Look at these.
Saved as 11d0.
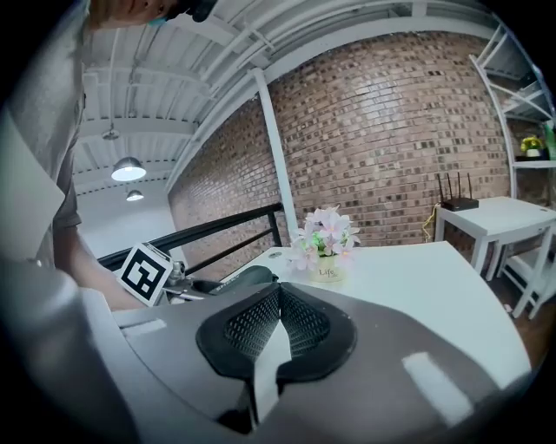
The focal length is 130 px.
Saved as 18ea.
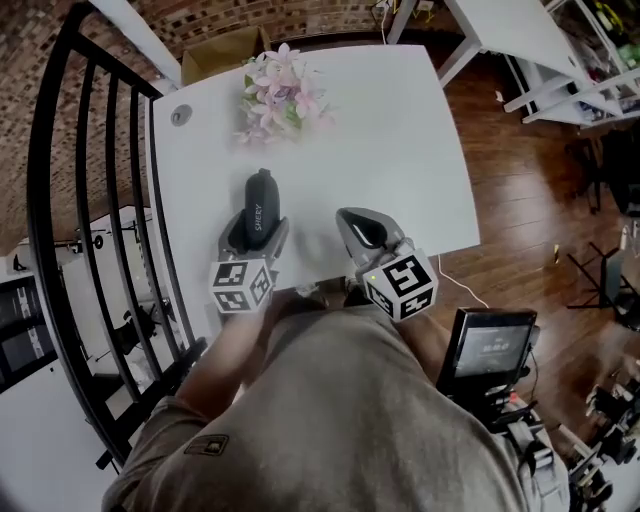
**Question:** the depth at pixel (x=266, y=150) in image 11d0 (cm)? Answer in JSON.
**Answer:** {"result_cm": 132.3}

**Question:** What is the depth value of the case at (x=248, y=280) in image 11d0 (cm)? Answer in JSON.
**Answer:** {"result_cm": 20.8}

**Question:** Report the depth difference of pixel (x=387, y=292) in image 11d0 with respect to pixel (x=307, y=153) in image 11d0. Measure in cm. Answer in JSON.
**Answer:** {"result_cm": -86.9}

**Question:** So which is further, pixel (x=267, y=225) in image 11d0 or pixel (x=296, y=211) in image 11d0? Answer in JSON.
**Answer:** {"result": "pixel (x=267, y=225) in image 11d0"}

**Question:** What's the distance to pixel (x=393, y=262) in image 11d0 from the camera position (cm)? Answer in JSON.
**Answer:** {"result_cm": 31.1}

